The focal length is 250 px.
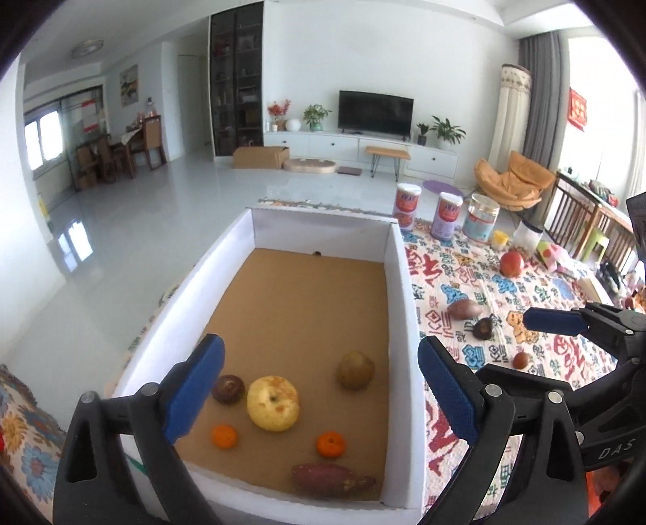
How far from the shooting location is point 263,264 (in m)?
0.503

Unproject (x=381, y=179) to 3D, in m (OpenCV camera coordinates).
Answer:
(0.670, -0.959, 2.550)

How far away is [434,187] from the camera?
2480 millimetres

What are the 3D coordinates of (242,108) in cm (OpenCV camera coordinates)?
(-99.4, -203.9, 262.2)

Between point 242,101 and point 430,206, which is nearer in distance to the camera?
point 430,206

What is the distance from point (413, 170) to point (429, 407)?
9.368ft

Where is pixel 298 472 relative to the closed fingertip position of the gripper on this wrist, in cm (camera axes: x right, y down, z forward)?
(-2.1, 17.7, 6.3)

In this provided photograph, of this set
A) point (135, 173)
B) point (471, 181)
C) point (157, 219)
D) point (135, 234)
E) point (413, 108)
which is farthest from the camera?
point (135, 173)

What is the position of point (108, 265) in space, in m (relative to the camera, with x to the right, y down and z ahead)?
(-1.563, -0.017, 1.348)

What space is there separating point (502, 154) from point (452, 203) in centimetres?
254.7

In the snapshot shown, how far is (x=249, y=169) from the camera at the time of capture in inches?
108.76

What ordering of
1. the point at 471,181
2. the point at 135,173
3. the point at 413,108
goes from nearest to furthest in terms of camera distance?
the point at 413,108, the point at 471,181, the point at 135,173

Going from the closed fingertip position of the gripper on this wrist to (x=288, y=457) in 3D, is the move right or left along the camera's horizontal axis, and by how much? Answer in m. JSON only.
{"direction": "left", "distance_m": 0.036}

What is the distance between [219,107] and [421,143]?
2.618 m

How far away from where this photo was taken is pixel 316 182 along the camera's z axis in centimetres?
238.8

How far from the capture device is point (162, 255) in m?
1.467

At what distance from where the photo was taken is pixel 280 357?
1.118ft

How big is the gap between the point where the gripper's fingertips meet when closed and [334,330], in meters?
0.262

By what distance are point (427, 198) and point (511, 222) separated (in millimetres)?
893

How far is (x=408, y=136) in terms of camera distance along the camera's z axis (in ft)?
8.247

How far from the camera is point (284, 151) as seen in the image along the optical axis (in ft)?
8.736

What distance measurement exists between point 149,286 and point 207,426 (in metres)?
1.317

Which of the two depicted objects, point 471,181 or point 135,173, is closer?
point 471,181

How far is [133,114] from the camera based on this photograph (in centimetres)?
291.6

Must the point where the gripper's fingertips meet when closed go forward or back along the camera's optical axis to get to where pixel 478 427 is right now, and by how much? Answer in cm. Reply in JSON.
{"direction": "back", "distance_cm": 7.6}

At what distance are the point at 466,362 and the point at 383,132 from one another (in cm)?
287.3

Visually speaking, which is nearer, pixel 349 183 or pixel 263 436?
pixel 263 436
